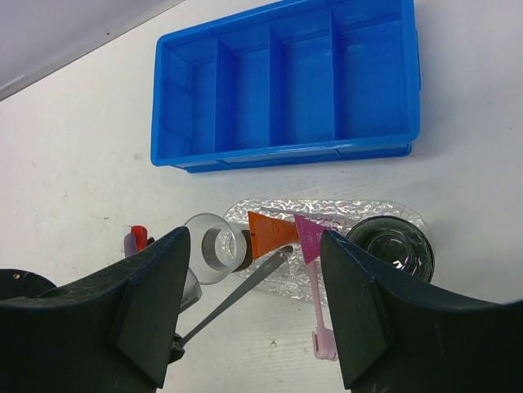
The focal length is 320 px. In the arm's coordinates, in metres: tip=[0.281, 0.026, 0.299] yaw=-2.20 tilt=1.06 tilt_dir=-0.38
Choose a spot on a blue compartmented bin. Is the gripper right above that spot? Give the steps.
Blue compartmented bin: pixel (302, 81)
Going straight down, the gripper lands at: (347, 239)
Gap right in the picture ≈ -0.054 m
Gap up in the picture ≈ 0.227 m
Picture right, in the arm's axes = (cos(yaw), sin(yaw)) = (cos(-2.20), sin(-2.20)) = (-0.589, -0.808)
Picture up, in the arm's axes = (-sin(yaw), cos(yaw)) = (0.808, -0.589)
Move = gap right × picture right + gap up × picture up = -0.054 × (-0.589, -0.808) + 0.227 × (0.808, -0.589) = (0.215, -0.090) m
Goal = tip + move = (0.281, 0.026) + (0.215, -0.090) = (0.496, -0.064) m
Distance to move = √(0.215² + (-0.090)²) = 0.233 m
Lined up (within 0.02 m)? 0.233 ≥ 0.02, so no
